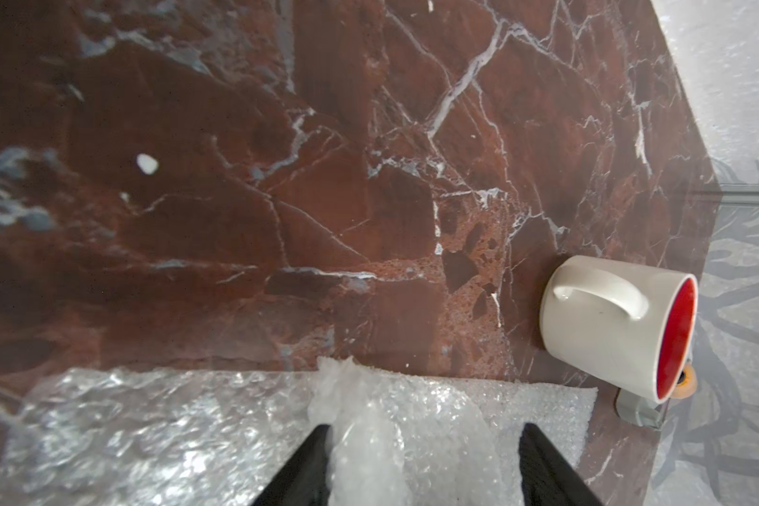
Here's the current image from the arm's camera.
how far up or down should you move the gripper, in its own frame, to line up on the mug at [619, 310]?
You'd move 3.1 cm down.
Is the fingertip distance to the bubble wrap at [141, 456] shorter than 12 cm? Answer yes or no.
yes
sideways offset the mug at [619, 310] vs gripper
It comes to 12.3 cm to the right.
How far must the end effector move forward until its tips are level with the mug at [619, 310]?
Around 10.4 cm to go.
